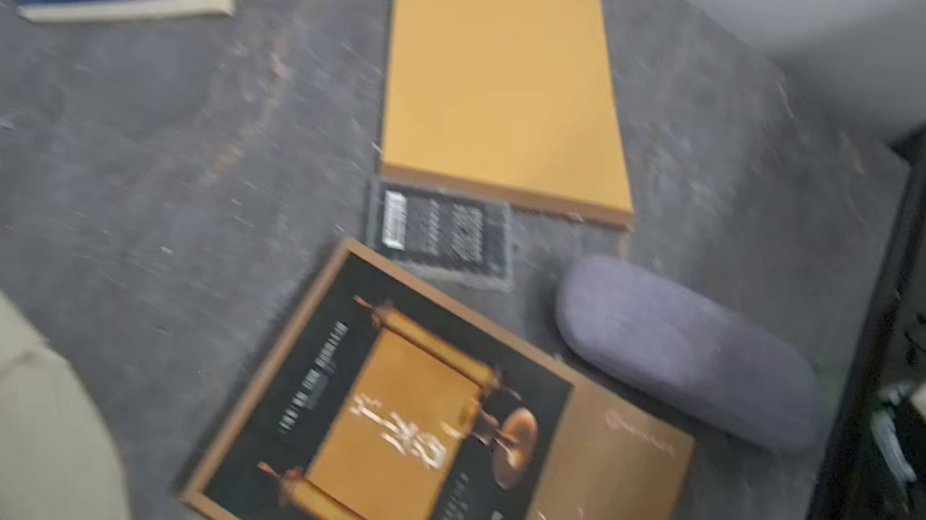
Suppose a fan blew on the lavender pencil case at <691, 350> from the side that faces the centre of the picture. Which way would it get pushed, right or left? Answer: right
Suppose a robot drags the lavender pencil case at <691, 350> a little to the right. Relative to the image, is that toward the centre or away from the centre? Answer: away from the centre
